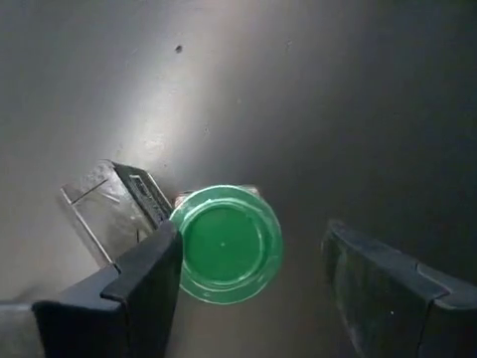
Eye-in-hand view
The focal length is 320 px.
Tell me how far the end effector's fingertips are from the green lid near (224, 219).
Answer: 11mm
